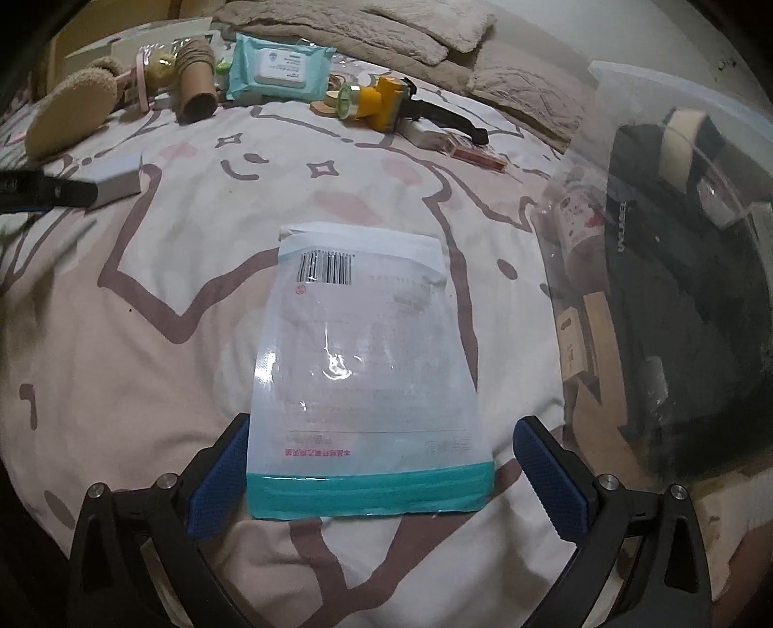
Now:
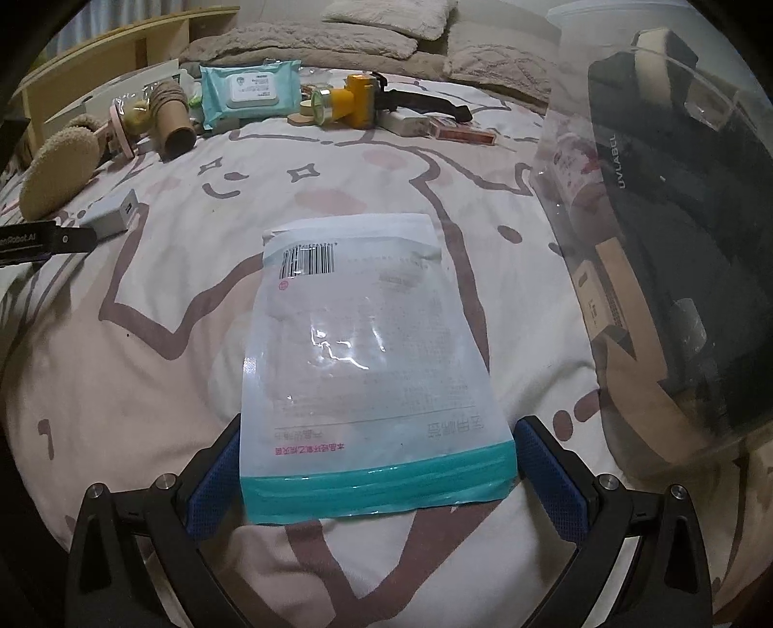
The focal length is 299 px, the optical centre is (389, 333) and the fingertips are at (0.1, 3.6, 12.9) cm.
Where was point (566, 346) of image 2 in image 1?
[543, 383]
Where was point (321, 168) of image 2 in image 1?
[340, 169]
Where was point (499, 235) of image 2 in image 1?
[497, 269]
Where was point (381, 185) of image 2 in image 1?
[397, 199]
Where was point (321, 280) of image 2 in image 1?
[338, 291]
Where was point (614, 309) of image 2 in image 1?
[590, 357]
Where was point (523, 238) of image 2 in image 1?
[518, 275]
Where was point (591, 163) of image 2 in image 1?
[596, 217]
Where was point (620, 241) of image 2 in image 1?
[606, 296]
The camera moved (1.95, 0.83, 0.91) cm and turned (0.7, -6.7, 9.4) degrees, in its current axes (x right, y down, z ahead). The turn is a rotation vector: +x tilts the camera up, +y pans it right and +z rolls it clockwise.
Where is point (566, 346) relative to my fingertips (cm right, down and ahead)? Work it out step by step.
Match in image 1: (543, 383)
Lens distortion: too large to triangulate
Estimated depth ≈ 13.8 cm
Right of the camera ≈ 9.4 cm
Down from the camera ≈ 0.7 cm
Offset = (right, down, depth) - fingertips = (9.4, 0.7, 13.8) - (0.1, 3.6, 12.9) = (9.3, -2.9, 0.9) cm
Between the fingers? no
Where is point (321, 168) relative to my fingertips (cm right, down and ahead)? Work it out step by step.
Match in image 1: (340, 169)
Lens distortion: large, but it has little effect on this depth
Corrected for the turn = (340, 169) rotated by (-0.7, 6.7, -9.4) degrees = (350, 184)
Parallax in x = 350 - 321 = 29 px
Pixels from centre = 350 - 389 = -39 px
Depth = (focal length × move right - pixels from centre × move ahead) / parallax = (299 × 1.95 - (-39) × 0.91) / 29 = (583.05 - (-35.49)) / 29 = 618.54 / 29 = 21.3 cm
Right of the camera ≈ -5.6 cm
Down from the camera ≈ -13.5 cm
Offset = (right, down, depth) - fingertips = (-5.6, -13.5, 21.3) - (0.1, 3.6, 12.9) = (-5.7, -17.1, 8.4) cm
Between the fingers? no
